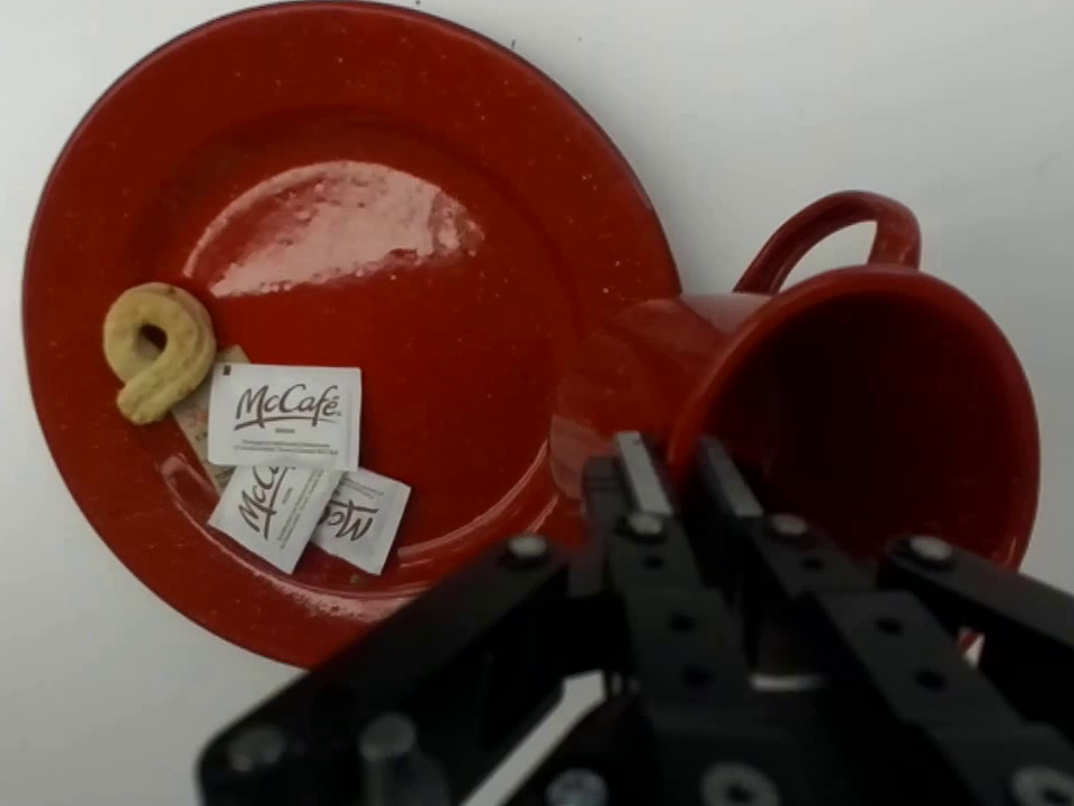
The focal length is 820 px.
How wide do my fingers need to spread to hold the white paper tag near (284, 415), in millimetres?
The white paper tag near (284, 415): about 41 millimetres.
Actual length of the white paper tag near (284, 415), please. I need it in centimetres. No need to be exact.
Roughly 6 centimetres.
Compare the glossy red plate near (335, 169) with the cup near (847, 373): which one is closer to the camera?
It's the cup.
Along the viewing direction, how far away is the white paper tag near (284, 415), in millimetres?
333 millimetres or so.
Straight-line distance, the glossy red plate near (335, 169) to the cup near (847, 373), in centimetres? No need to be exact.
It's about 20 centimetres.
